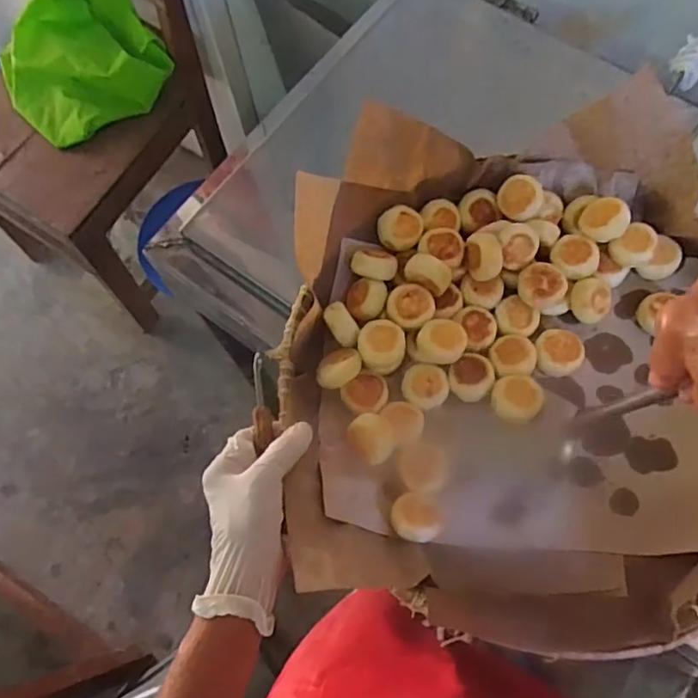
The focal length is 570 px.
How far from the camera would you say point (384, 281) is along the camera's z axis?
0.512 m

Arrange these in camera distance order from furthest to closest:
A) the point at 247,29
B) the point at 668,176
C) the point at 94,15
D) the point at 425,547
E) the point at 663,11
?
1. the point at 247,29
2. the point at 94,15
3. the point at 663,11
4. the point at 668,176
5. the point at 425,547

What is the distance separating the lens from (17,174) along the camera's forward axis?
1076 millimetres

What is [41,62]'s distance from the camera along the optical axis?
43.27 inches

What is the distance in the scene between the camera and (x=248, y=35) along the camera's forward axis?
3.855ft

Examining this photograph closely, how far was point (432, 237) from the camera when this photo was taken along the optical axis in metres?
0.515

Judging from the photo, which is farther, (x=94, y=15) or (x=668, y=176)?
(x=94, y=15)

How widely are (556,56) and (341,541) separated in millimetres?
567

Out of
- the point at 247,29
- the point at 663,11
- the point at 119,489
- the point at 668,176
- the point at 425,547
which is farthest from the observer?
the point at 119,489

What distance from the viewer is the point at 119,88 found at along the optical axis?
107.8 cm

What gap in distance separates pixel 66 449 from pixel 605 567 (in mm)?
1231

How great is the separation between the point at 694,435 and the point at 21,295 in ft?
4.816

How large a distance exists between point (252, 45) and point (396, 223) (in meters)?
0.872

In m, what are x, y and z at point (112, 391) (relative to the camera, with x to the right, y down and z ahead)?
(-0.555, 0.102, 1.354)

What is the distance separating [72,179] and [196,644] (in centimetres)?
96.1

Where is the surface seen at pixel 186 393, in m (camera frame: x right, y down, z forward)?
(-0.390, 0.109, 1.388)

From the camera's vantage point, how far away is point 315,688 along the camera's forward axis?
50.3cm

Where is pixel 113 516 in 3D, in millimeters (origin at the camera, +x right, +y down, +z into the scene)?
(-536, 382, 1301)

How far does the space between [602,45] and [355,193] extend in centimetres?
52.9

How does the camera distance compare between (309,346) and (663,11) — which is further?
(663,11)

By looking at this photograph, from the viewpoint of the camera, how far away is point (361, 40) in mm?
677

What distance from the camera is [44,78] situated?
1.105 metres

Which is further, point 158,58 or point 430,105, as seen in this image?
point 158,58
